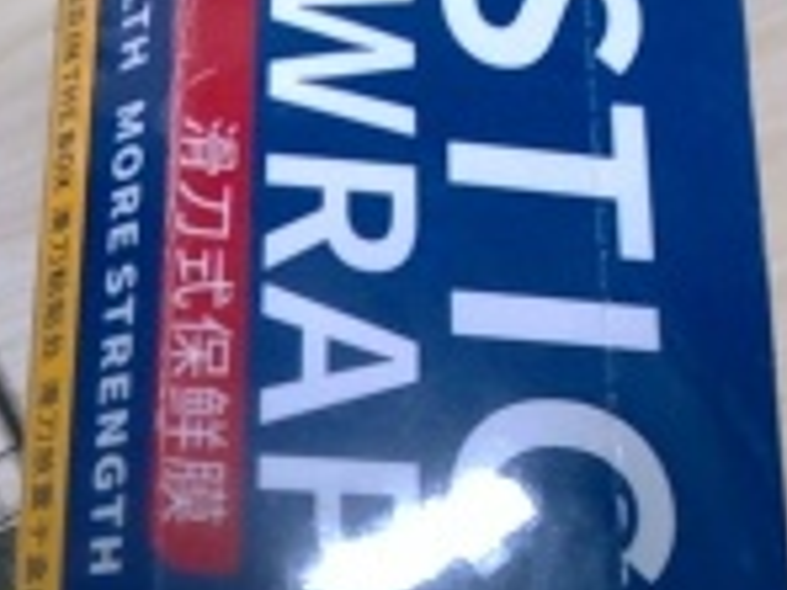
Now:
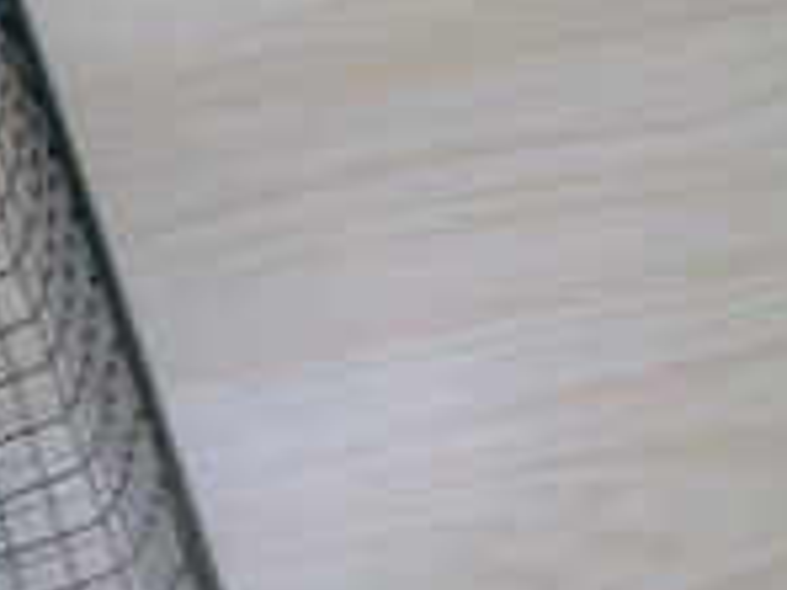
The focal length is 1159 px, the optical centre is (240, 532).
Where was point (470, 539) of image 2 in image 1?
hidden
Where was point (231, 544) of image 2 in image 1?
hidden
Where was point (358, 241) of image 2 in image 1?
hidden
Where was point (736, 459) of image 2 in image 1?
hidden
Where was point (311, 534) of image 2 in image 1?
hidden
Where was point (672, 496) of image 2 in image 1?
hidden
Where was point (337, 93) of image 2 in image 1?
out of view
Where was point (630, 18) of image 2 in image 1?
out of view
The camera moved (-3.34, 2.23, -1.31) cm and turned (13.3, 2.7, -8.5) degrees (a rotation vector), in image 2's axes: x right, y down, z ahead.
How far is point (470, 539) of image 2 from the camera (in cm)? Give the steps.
Match in image 1: hidden, so can't triangulate
Depth by eye: about 32.4 cm
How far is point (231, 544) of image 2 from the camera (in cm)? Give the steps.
Match in image 1: hidden, so can't triangulate
Depth by eye: about 31.2 cm
